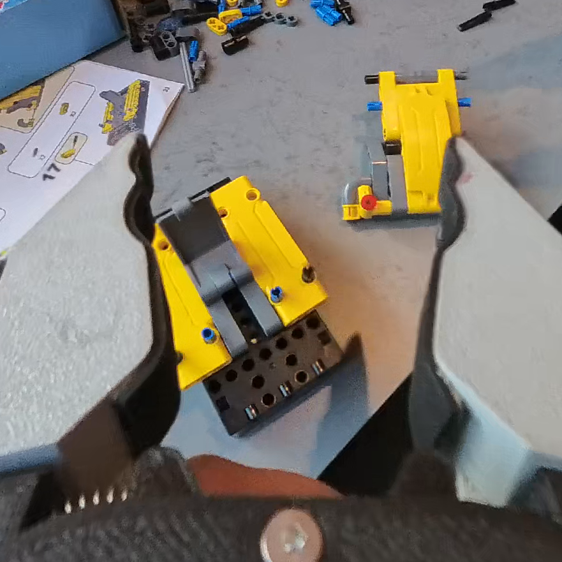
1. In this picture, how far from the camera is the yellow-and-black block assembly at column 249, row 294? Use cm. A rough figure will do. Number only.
23
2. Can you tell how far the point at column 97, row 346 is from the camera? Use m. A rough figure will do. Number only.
0.08
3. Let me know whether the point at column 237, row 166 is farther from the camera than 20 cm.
yes
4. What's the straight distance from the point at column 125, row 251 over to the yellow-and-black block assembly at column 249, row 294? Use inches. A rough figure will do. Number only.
5
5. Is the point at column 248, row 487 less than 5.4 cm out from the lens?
no
